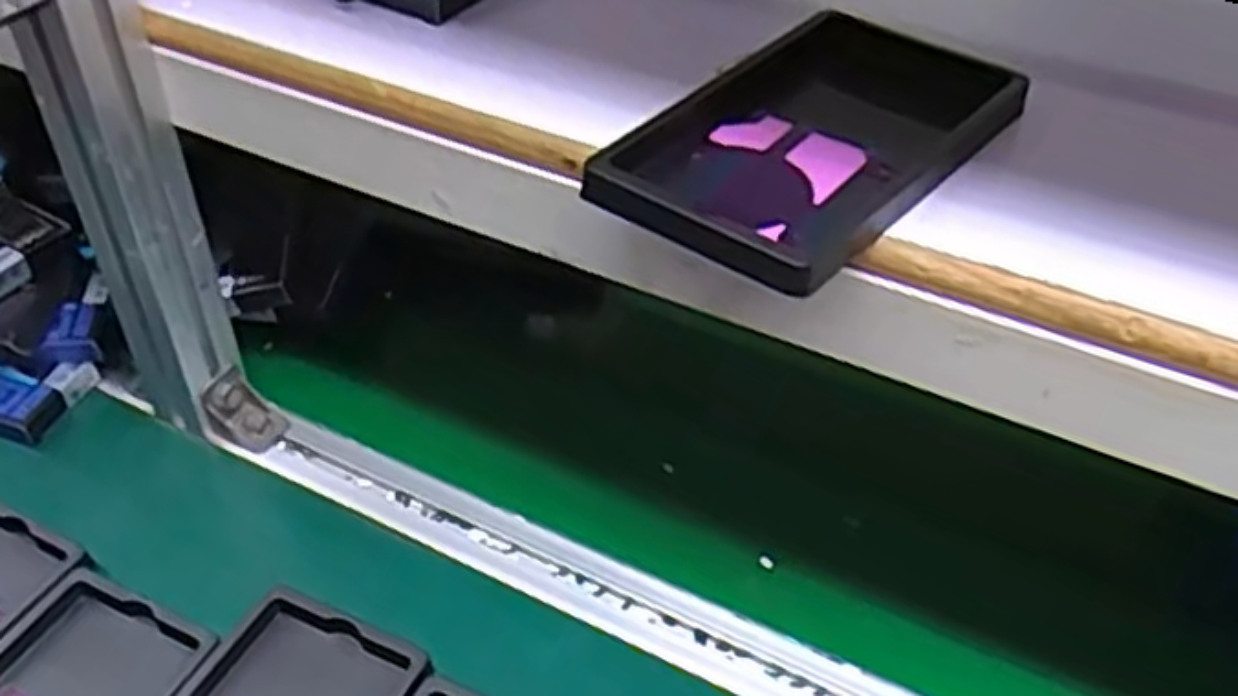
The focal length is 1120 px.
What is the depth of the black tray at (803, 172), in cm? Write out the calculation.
Endpoints: (581, 195), (1027, 80)
Physical span ≈ 17.0 cm
Apparent span = sqrt((1027 - 581)^2 + (195 - 80)^2) = 461 px
Distance = focal length * physical span / apparent span = 1120 * 17.0 / 461 = 41.3 cm
